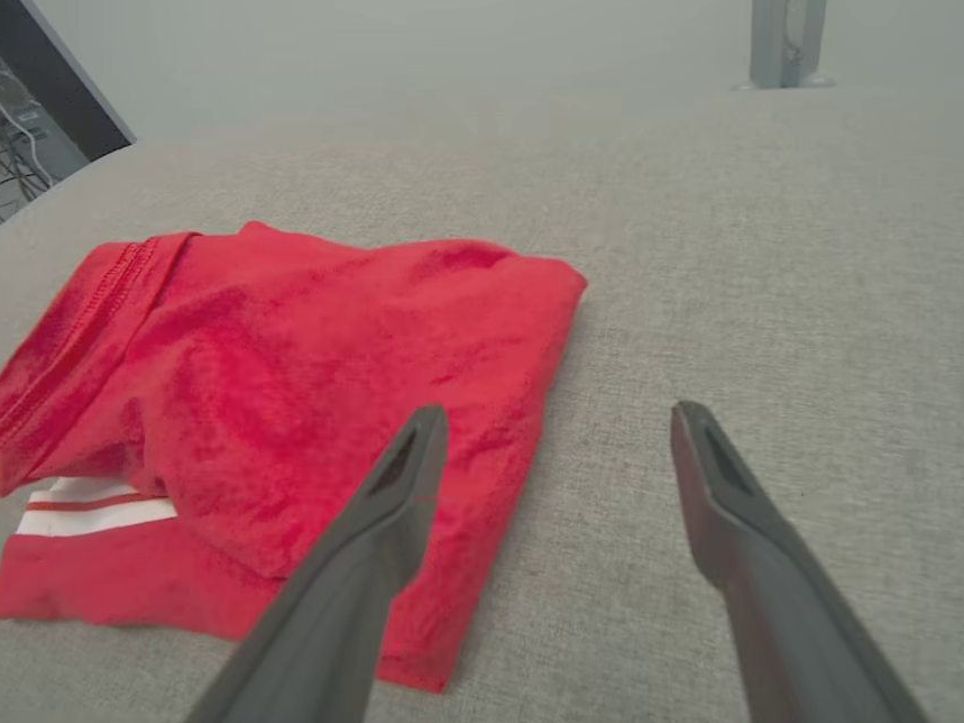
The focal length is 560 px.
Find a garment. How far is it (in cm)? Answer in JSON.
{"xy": [271, 394], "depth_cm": 19.2}
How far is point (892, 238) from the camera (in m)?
0.22
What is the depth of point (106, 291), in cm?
22.9
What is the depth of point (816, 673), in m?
0.06
